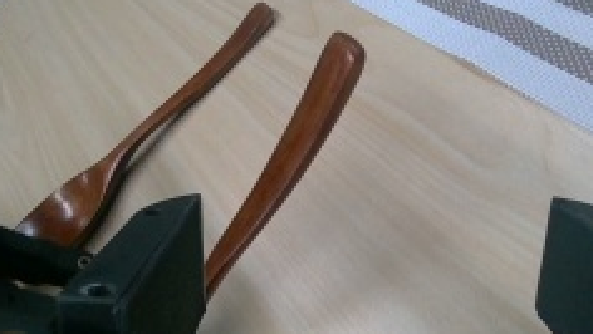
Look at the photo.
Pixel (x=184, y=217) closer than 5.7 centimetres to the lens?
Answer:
no
